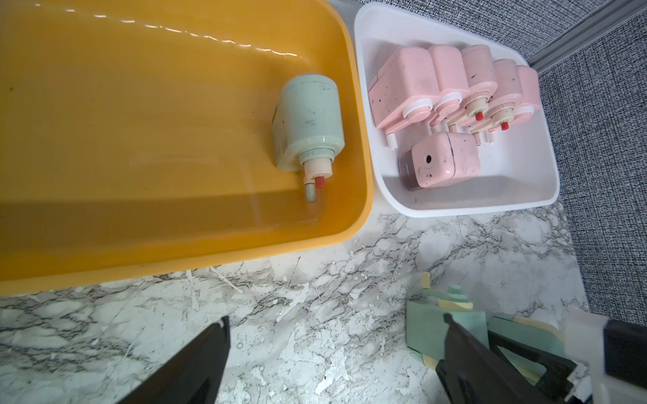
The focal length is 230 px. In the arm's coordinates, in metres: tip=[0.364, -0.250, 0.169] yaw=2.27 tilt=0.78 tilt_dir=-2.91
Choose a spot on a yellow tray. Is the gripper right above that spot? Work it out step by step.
Yellow tray: at (142, 182)
Where the gripper would land: (270, 288)
Offset right in the image ≈ -0.120 m
Offset up in the image ≈ 0.093 m
Image right, in the arm's axes = (cos(yaw), sin(yaw)) = (cos(2.27), sin(2.27)) = (-0.644, 0.765)
Image up, in the arm's axes = (-sin(yaw), cos(yaw)) = (-0.765, -0.644)
Move = offset right × image right + offset up × image up = -0.120 × (-0.644, 0.765) + 0.093 × (-0.765, -0.644) = (0.006, -0.152) m
New position = tip + move = (0.364, -0.250) + (0.006, -0.152) = (0.370, -0.402) m
Length of the move = √(0.006² + (-0.152)²) = 0.152 m
Lined up (within 0.02 m)? 0.152 ≥ 0.02, so no
